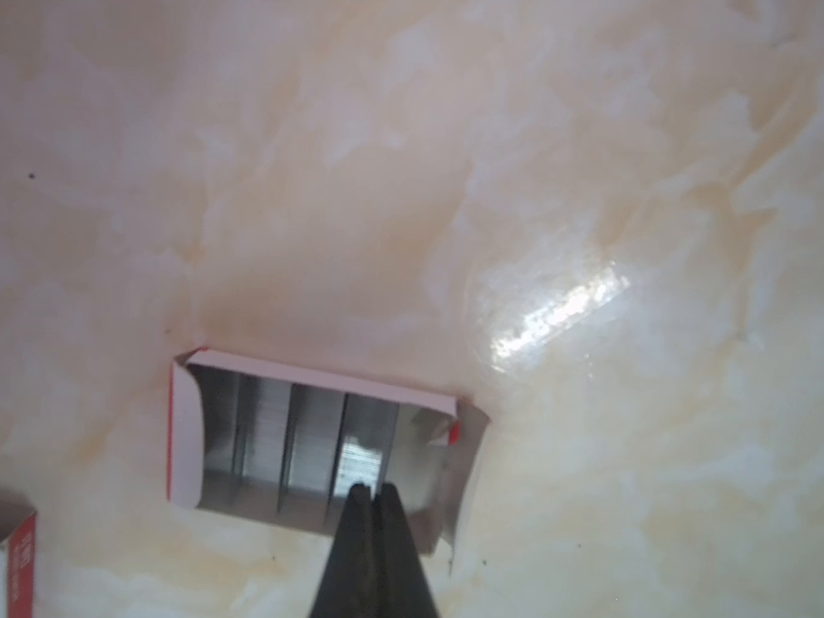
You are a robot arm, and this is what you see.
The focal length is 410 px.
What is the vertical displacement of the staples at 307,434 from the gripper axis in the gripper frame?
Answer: Up 0.4 cm
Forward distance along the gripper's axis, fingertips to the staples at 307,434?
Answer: 1.7 cm
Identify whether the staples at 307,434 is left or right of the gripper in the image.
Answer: Left
